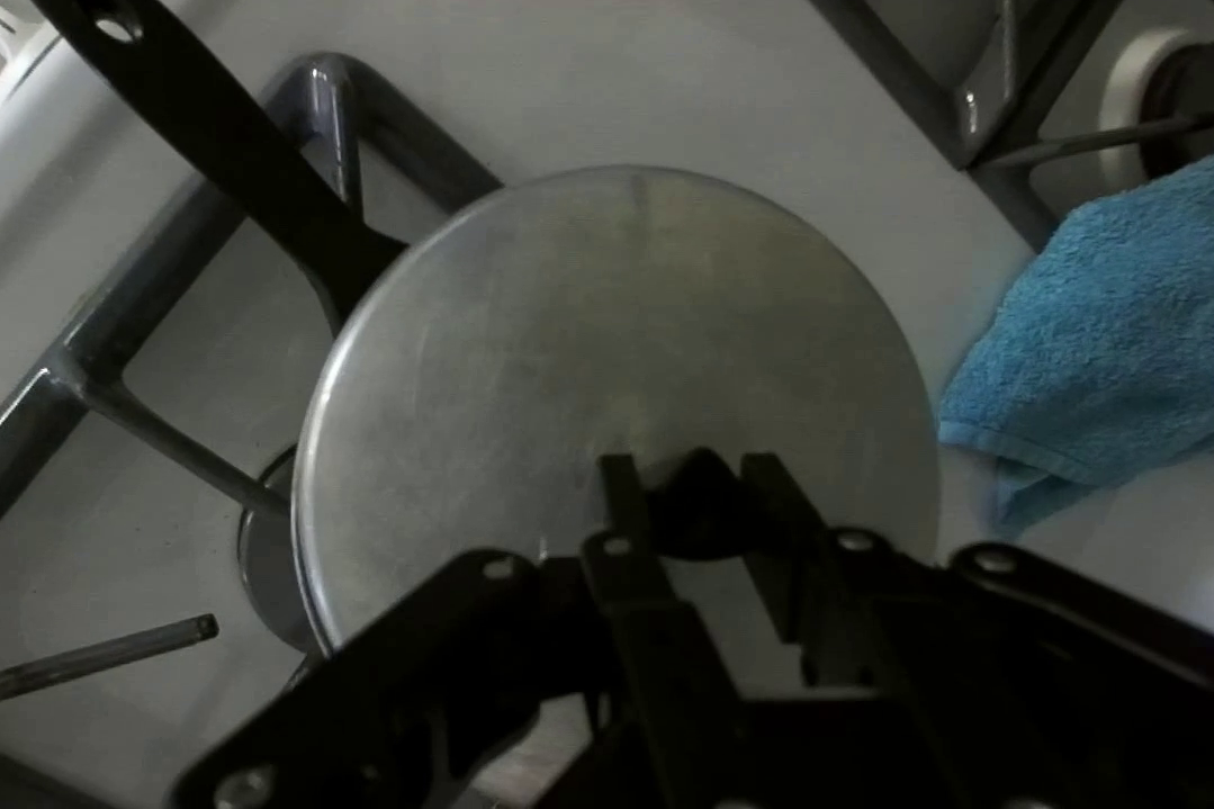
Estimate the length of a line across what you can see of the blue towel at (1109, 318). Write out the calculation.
Physical size ≈ 12.5 cm
Opposite edges: (1069, 214), (1167, 465)
Size in pixels = √((1167 − 1069)² + (465 − 214)²) = 269 px
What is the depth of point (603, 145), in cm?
30.2
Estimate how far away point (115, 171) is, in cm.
25.2
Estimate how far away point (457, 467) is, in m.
0.169
